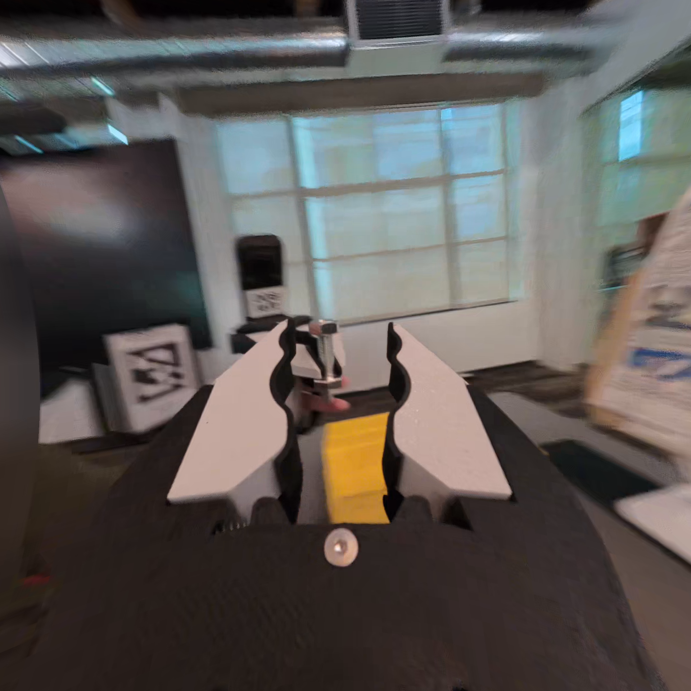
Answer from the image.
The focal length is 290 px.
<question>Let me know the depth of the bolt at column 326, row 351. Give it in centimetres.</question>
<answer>Approximately 16.8 centimetres.</answer>
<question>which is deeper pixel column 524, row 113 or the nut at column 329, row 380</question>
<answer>Pixel column 524, row 113 is the more distant one.</answer>
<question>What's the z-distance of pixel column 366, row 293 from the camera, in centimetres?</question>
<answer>307.1 centimetres, roughly.</answer>
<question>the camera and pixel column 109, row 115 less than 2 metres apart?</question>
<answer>No.</answer>
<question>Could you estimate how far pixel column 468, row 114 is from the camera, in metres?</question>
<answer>Maybe 2.949 metres.</answer>
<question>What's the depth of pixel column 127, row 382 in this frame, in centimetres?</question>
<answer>Close to 73.6 centimetres.</answer>
